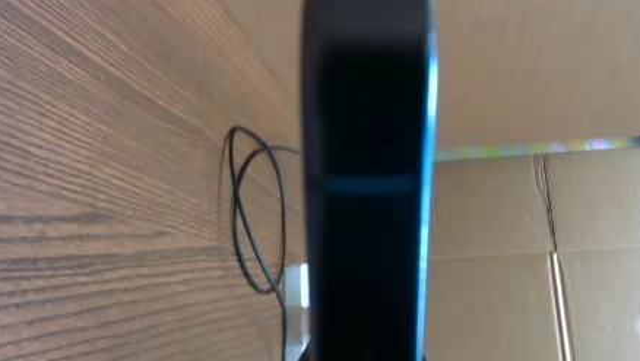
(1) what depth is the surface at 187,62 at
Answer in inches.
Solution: Roughly 17.1 in
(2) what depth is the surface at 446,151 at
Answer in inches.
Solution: Roughly 39.8 in
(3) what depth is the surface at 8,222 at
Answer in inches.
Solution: Roughly 9.6 in
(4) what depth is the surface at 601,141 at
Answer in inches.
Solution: Roughly 37.2 in
